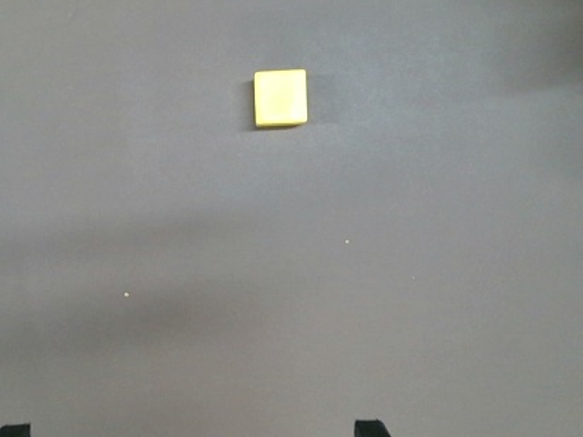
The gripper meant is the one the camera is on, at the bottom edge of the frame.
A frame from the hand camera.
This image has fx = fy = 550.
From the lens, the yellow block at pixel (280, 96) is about 20.2 inches away.
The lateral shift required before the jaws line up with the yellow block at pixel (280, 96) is 2.4 inches to the right.
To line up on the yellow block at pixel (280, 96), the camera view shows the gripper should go up.
